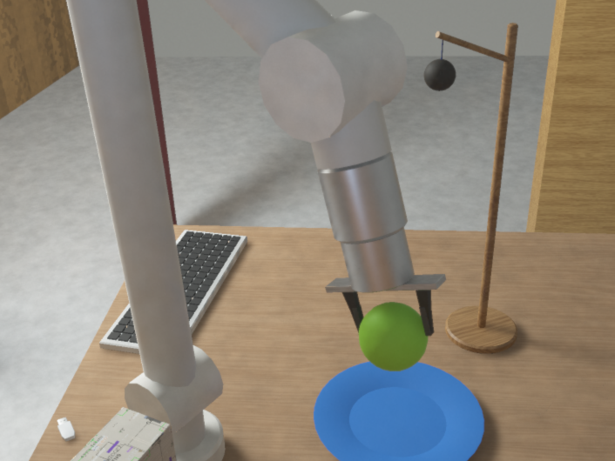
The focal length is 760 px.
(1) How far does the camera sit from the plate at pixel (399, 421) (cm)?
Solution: 103.6 centimetres
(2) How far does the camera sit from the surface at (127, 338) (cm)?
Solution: 118.7 centimetres
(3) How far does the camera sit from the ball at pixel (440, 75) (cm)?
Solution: 92.9 centimetres
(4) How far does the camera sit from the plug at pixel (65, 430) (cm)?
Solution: 103.3 centimetres
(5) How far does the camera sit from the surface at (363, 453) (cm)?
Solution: 98.1 centimetres
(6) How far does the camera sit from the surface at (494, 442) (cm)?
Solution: 100.4 centimetres
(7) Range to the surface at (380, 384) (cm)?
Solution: 109.8 centimetres
